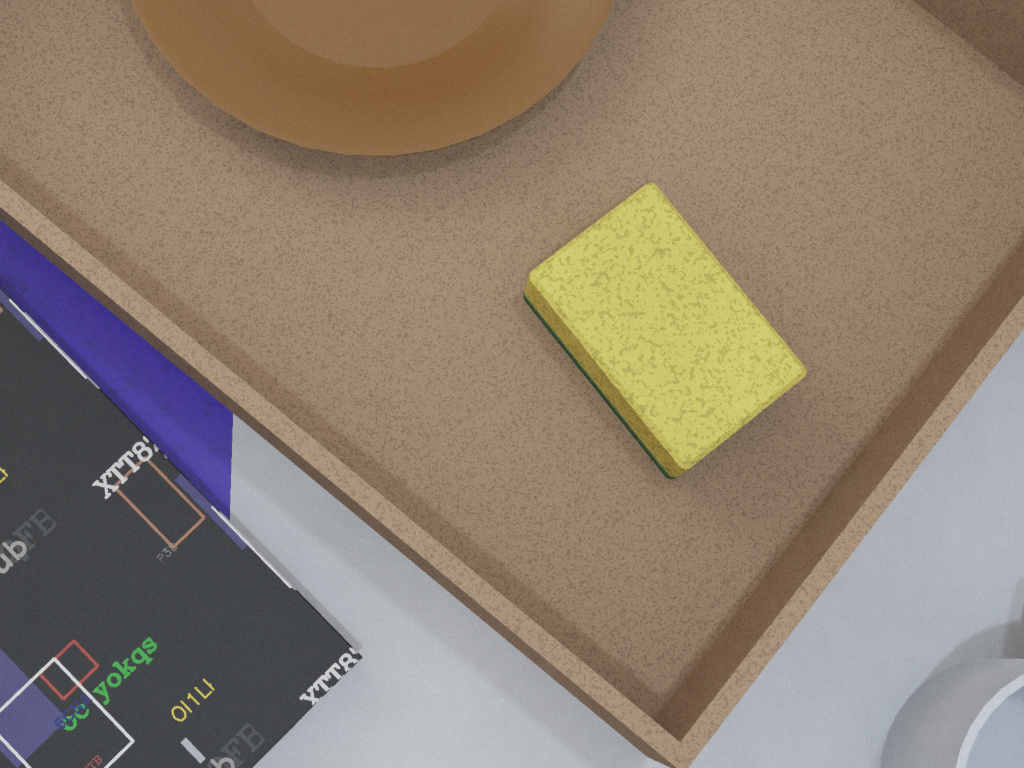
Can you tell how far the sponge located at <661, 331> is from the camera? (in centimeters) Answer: From the viewpoint of this photo, the sponge located at <661, 331> is 53.4 cm away.
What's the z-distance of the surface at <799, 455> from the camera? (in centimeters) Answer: The surface at <799, 455> has a depth from the camera of 56.4 cm.
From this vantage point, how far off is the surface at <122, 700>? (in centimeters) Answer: Relative to the camera, the surface at <122, 700> sits at a depth of 51.6 cm.
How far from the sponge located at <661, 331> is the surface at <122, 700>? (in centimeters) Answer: The Euclidean distance from the surface at <122, 700> to the sponge located at <661, 331> measures 22.4 cm.
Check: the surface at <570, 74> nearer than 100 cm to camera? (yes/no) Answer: Yes.
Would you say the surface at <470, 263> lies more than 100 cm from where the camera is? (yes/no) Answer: No.
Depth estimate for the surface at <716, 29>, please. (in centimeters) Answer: The distance from the camera to the surface at <716, 29> is 59.1 cm.
